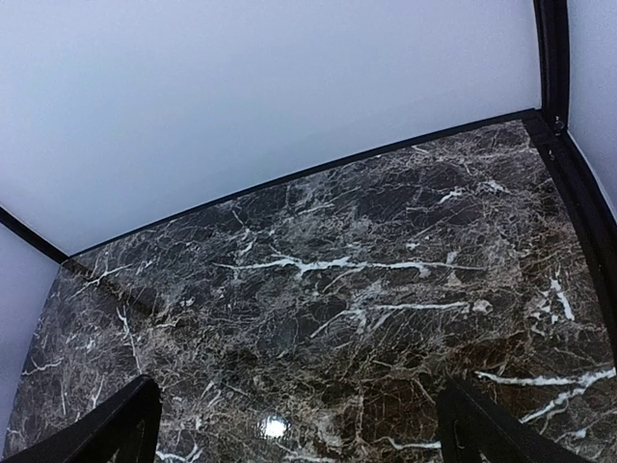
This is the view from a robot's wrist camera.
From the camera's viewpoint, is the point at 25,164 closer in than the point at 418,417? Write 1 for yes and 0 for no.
0
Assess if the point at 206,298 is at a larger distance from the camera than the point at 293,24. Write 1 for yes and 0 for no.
1
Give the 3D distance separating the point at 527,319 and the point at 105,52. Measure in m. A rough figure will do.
0.55 m
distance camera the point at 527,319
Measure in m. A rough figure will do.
0.21 m
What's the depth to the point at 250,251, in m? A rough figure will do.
0.42 m
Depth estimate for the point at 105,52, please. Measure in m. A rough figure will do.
0.34 m
